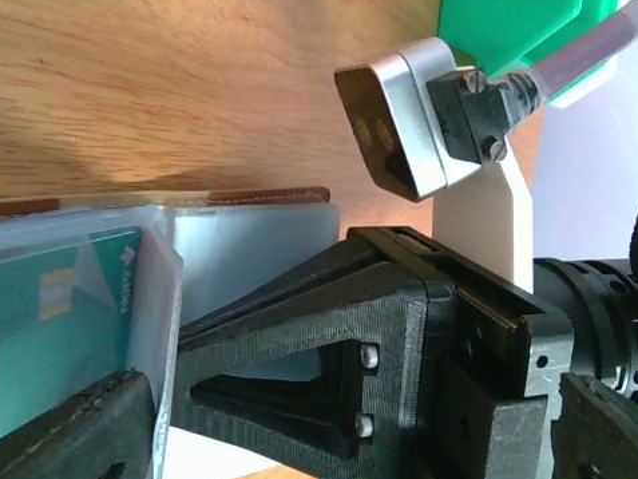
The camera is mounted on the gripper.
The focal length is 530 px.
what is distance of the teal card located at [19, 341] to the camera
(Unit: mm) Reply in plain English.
120 millimeters from the camera.
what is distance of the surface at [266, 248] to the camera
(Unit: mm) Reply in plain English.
164 millimeters from the camera.
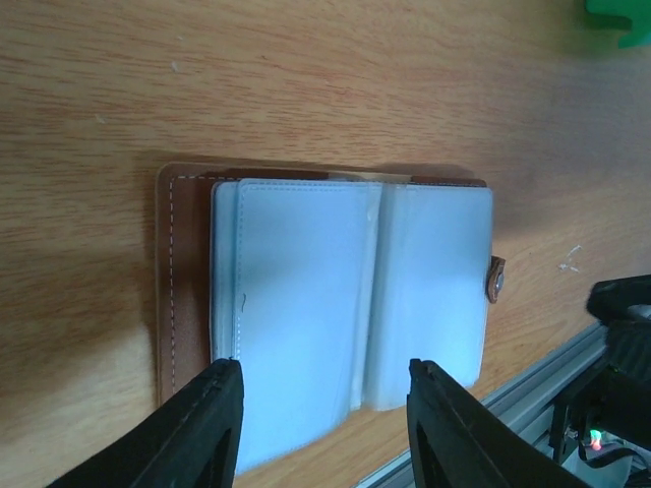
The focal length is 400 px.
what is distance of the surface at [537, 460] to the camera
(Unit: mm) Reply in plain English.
55 millimeters from the camera.
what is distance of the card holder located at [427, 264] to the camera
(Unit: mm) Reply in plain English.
164 millimeters from the camera.
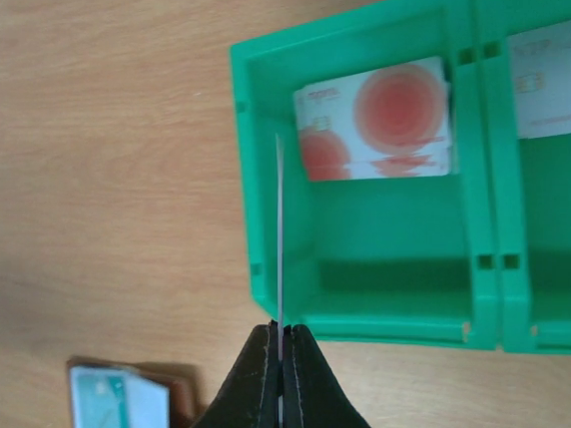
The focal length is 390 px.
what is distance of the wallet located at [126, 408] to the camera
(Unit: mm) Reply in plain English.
353 millimeters from the camera.
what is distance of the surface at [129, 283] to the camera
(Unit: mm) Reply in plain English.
356 millimeters from the camera.
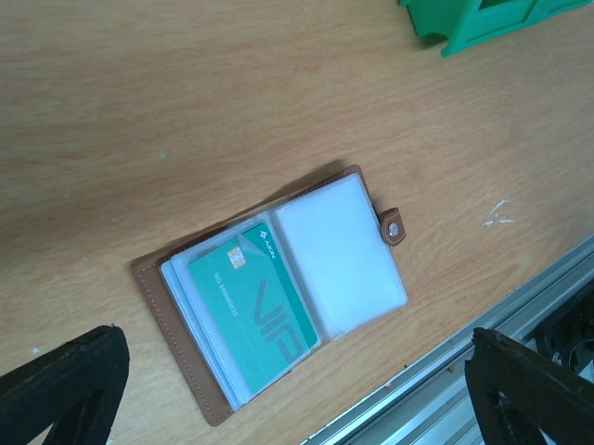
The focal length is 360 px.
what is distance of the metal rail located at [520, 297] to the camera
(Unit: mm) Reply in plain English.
360 millimeters from the camera.
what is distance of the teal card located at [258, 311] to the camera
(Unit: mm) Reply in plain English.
213 millimeters from the camera.
